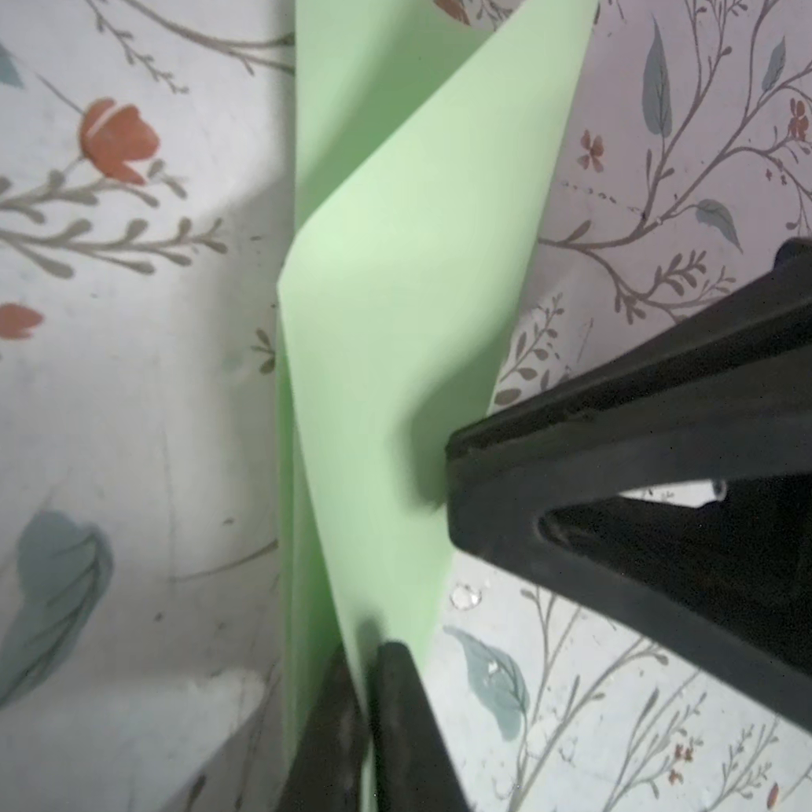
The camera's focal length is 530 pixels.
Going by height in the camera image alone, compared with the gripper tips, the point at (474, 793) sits lower.
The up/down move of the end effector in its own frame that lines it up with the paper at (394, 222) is 2.6 inches up.
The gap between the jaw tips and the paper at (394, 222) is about 3.1 inches.
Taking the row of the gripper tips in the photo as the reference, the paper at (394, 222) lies above it.
